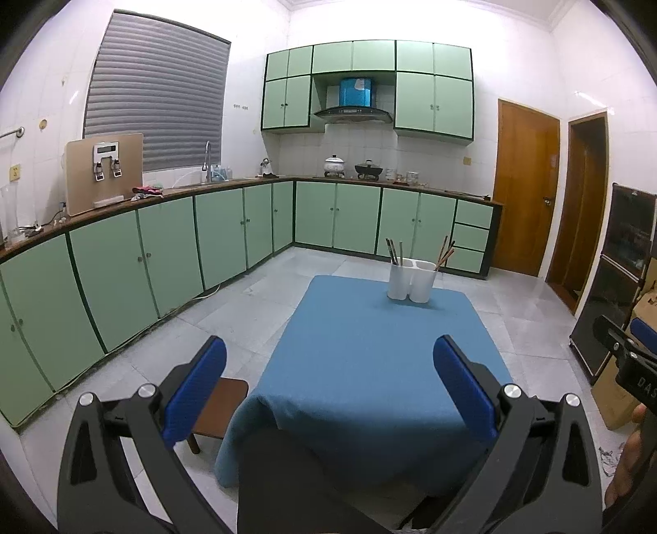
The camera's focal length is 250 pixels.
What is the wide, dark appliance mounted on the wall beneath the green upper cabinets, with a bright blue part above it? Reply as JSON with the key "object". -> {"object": "range hood"}
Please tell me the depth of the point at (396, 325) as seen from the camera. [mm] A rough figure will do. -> about 685 millimeters
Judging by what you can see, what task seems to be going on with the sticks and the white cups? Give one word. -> Sorting
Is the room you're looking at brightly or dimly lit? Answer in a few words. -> Brightly lit
